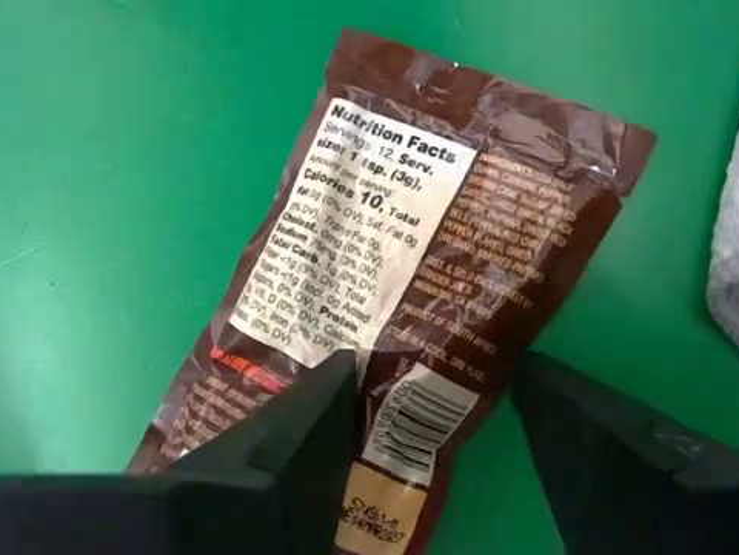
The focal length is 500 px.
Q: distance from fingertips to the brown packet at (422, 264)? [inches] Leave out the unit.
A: 1.1
